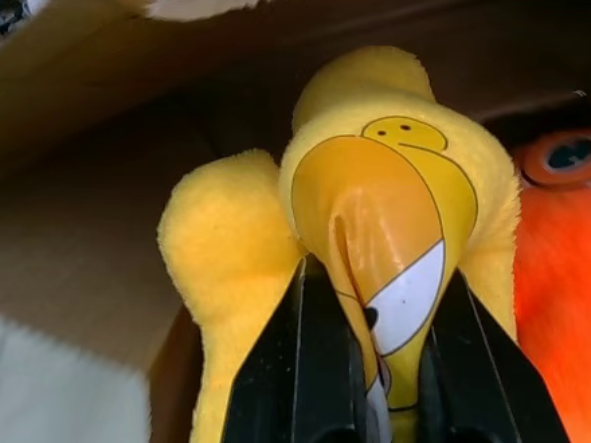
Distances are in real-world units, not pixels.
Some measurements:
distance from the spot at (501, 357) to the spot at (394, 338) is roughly 0.5 inches
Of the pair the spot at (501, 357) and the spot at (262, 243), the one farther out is the spot at (262, 243).
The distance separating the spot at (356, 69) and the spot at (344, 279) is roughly 2.1 inches.
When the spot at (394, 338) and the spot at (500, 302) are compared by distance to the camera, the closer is the spot at (394, 338).
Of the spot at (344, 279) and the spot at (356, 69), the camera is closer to the spot at (344, 279).
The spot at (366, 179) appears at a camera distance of 2.7 inches.
